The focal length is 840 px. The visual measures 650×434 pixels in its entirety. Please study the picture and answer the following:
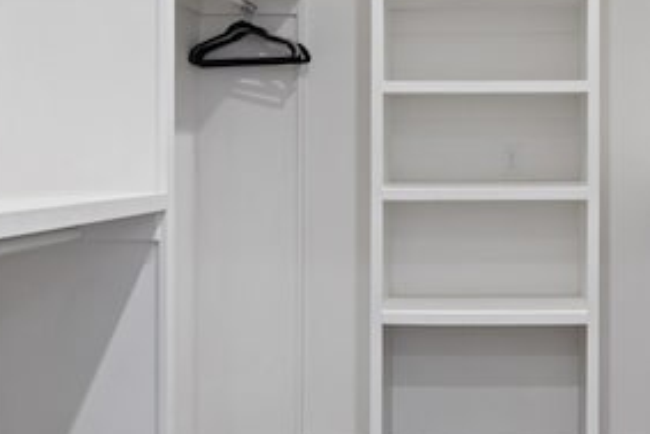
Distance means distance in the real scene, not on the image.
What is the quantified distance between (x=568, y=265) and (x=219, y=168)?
1241 mm

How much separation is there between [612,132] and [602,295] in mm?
561

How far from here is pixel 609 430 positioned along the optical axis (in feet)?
9.27

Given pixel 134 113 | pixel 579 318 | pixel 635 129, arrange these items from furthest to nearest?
pixel 635 129 → pixel 579 318 → pixel 134 113

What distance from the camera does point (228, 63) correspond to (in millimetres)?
2805

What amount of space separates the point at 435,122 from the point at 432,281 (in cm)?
54

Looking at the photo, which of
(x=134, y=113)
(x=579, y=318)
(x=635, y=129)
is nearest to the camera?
(x=134, y=113)

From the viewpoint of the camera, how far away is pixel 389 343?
2883mm

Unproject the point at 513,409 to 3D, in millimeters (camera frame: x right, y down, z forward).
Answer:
(647, 662, 2864)

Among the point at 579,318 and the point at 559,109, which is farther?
the point at 559,109

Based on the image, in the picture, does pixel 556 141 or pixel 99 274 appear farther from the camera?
pixel 556 141

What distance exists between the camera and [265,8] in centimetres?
294

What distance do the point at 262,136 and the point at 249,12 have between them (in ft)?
1.39

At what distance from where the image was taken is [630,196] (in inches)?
109

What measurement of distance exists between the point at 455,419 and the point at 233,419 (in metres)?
0.77

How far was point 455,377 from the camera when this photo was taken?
289 centimetres

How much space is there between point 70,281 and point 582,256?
5.10 feet

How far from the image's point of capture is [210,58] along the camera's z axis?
295 cm

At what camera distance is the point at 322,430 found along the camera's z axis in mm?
3010

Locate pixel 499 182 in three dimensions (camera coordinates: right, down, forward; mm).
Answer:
(591, -116, 2804)

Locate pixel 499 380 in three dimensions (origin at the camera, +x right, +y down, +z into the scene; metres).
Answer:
(0.60, 0.56, 2.86)

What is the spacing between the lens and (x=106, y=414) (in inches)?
66.8
